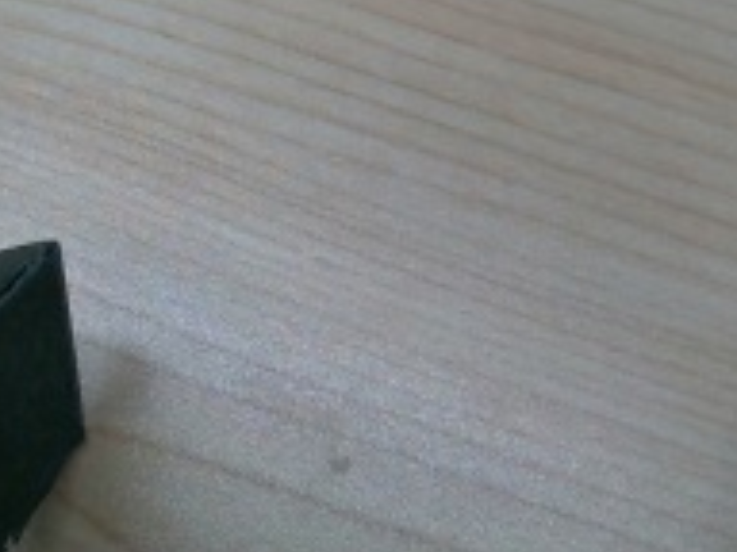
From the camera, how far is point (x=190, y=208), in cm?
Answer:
10.9cm
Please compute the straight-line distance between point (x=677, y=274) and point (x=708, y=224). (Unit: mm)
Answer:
9mm
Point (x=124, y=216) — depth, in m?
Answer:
0.109m
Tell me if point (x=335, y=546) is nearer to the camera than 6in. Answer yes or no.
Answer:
yes
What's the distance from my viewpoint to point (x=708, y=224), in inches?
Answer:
4.1in
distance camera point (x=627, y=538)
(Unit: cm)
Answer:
9.1cm
